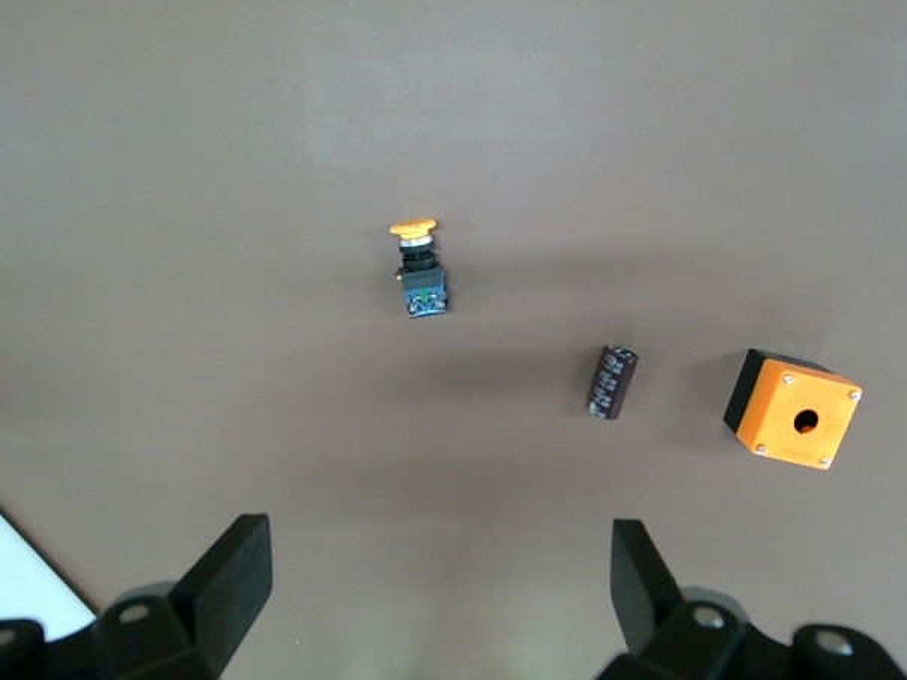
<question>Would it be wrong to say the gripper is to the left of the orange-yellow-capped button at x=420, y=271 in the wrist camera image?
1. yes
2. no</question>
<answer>1</answer>
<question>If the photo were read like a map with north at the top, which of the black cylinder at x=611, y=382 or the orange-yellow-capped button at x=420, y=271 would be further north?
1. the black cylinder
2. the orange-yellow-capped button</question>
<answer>2</answer>
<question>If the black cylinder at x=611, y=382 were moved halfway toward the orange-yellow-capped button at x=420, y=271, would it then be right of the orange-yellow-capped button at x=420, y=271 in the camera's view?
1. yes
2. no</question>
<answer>1</answer>
